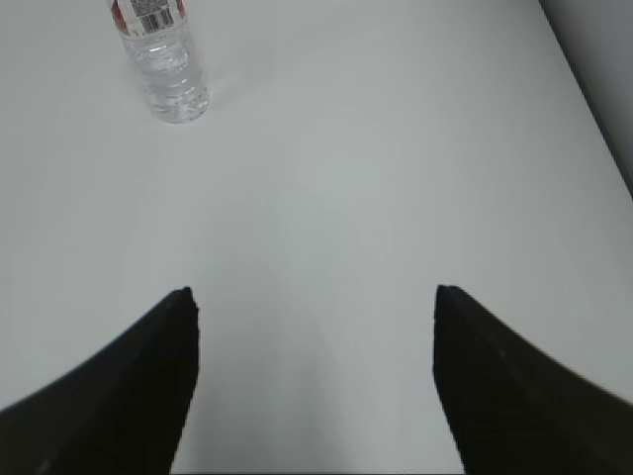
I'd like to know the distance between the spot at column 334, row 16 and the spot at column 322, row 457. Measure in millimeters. 502 millimeters
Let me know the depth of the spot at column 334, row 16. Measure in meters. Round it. 0.61 meters
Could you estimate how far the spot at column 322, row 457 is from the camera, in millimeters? 324 millimeters
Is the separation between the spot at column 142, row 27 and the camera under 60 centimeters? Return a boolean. true
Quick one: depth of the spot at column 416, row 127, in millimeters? 497 millimeters
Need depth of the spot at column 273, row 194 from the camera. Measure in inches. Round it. 18 inches
